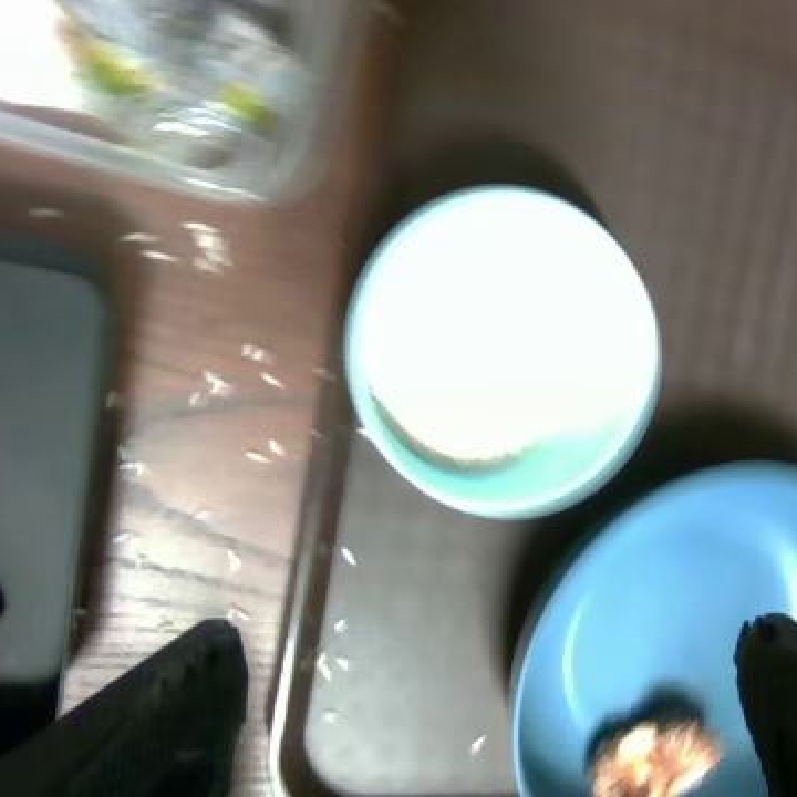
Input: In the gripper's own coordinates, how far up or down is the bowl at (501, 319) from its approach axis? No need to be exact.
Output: For the arm to point straight at the bowl at (501, 319), its up/down shift in gripper coordinates is 3 centimeters down.
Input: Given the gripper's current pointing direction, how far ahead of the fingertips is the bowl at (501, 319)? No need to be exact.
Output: Something like 21 centimeters.
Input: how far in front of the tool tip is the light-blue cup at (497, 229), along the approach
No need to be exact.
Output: Close to 20 centimeters.
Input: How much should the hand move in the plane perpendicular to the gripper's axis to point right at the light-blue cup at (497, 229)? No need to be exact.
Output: Move 0 centimeters to the right and 1 centimeter up.
